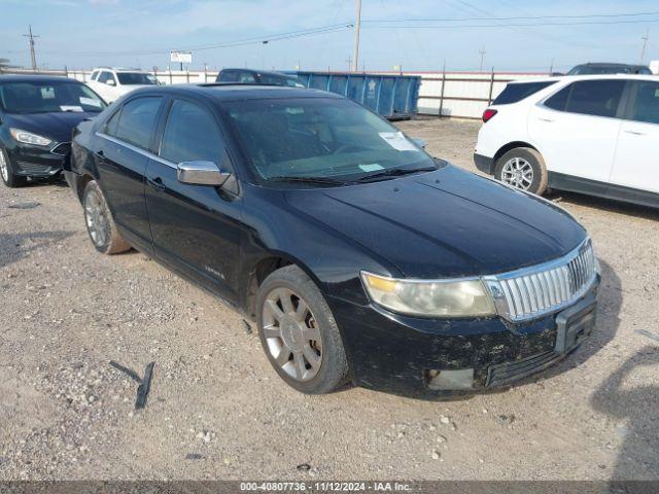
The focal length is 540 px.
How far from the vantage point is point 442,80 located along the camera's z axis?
77.3 ft

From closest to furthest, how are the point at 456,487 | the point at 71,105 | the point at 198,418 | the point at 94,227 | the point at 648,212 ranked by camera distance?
the point at 456,487 → the point at 198,418 → the point at 94,227 → the point at 648,212 → the point at 71,105

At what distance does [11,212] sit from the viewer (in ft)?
22.0

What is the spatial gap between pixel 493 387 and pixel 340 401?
856mm

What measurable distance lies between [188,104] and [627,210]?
19.8ft

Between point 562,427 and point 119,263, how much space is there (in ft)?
12.8

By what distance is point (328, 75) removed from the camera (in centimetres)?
1906

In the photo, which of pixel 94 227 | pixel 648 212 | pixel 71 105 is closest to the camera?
pixel 94 227

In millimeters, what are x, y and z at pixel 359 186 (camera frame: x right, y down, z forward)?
(184, -365, 3305)

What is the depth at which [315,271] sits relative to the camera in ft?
8.86

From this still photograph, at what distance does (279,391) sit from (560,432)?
1493 mm

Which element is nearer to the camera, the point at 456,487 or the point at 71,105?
the point at 456,487

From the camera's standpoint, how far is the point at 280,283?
293 cm

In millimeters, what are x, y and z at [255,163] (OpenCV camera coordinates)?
(-446, -508, 3297)

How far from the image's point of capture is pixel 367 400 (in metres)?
3.00

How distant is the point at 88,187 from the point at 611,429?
15.4 feet

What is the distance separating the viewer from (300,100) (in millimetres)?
3969

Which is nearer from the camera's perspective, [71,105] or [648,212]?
[648,212]

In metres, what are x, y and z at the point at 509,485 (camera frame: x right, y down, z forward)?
(0.79, 1.05, 2.41)

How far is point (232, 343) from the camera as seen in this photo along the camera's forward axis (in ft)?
11.8

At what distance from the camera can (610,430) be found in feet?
9.09

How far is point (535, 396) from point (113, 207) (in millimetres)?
3645

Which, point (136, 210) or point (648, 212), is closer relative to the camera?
point (136, 210)
